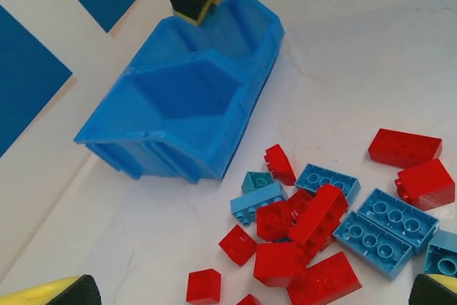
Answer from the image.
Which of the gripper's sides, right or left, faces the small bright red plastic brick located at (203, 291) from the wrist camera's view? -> left
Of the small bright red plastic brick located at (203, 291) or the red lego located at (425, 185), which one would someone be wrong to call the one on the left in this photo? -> the red lego
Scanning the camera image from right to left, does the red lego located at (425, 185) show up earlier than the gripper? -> yes
